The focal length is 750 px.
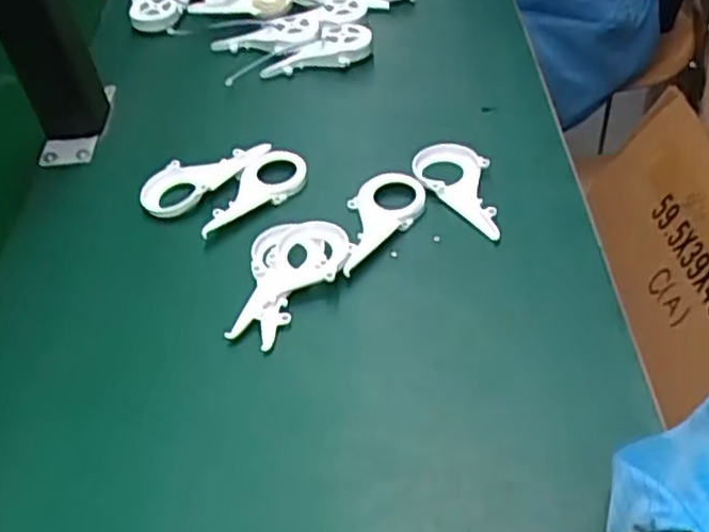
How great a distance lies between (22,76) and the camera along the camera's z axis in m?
0.553

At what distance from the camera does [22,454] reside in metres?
0.403

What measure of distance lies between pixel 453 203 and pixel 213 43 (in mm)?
279

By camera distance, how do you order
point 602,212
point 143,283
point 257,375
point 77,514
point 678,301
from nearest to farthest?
point 77,514 → point 257,375 → point 143,283 → point 678,301 → point 602,212

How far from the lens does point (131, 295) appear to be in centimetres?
46.7

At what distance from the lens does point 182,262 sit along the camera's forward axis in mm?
478

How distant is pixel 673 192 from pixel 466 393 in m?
0.445

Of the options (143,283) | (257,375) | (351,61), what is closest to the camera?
(257,375)

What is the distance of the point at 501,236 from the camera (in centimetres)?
46.8

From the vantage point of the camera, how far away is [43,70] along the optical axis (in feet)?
1.806

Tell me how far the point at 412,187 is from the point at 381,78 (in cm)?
16.8

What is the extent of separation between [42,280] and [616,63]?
89.1 centimetres

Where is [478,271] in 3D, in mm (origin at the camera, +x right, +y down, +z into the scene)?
(77, 3, 467)

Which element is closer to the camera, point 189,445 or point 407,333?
point 189,445

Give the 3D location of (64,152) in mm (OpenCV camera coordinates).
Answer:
(-218, -85, 572)

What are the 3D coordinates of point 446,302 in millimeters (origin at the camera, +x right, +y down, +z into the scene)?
(55, 22, 455)

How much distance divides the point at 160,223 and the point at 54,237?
71 millimetres

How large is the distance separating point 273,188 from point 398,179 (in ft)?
0.285

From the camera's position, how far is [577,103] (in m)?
1.119

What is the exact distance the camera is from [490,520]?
0.349 meters

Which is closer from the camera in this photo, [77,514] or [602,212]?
[77,514]

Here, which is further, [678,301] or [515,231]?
[678,301]

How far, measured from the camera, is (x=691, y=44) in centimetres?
126.5
